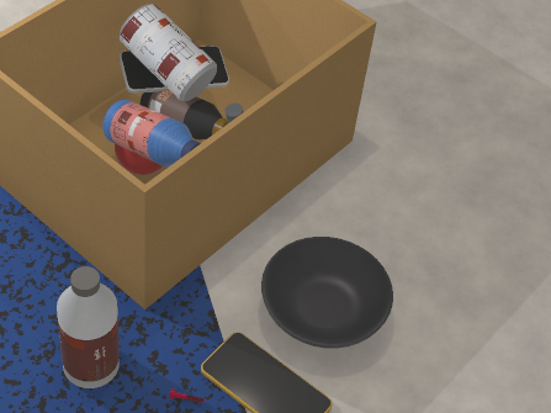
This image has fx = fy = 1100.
closer one? the phone at column 266, row 387 / the point at column 260, row 25
Pretty sure it's the phone at column 266, row 387.
distance from camera to the bottle at column 89, row 329?
It's about 3.8 feet away.
how far away is the point at column 258, row 40 from the camera in this shot
Close to 5.1 feet.
